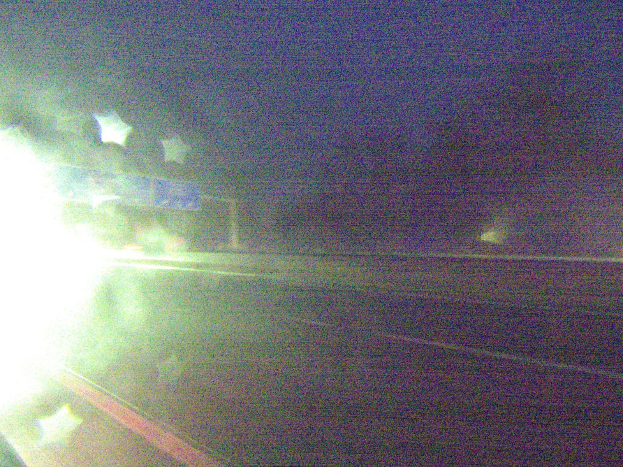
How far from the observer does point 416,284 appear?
1046 cm

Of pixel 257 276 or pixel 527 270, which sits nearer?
pixel 527 270

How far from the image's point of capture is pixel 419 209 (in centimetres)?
5708

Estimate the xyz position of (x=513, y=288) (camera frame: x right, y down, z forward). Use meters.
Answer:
(4.59, 1.22, 9.17)

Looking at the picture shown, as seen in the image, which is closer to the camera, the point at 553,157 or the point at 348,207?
the point at 553,157

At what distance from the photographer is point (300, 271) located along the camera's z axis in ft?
43.2

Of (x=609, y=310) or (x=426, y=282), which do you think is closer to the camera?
(x=609, y=310)

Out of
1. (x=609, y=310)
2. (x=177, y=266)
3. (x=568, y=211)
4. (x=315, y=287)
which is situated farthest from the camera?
(x=568, y=211)

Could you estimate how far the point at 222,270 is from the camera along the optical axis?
1546 cm

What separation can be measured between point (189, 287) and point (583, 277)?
31.5 ft

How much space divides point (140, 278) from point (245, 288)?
5149 mm

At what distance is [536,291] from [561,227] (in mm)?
41028

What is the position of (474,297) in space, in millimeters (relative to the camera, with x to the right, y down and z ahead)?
(3825, 1475, 9386)

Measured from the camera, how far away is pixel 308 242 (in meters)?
56.8

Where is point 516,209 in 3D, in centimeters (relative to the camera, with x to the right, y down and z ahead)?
(2108, -240, 4132)

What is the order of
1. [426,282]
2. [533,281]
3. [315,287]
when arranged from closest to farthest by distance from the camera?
[533,281] < [426,282] < [315,287]

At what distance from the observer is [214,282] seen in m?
12.4

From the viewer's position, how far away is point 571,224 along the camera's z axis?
1693 inches

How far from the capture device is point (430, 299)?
9922 mm

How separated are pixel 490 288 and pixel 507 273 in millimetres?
509

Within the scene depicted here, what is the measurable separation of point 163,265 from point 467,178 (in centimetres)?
5217

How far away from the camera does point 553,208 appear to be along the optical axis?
4369 cm

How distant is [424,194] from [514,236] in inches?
628
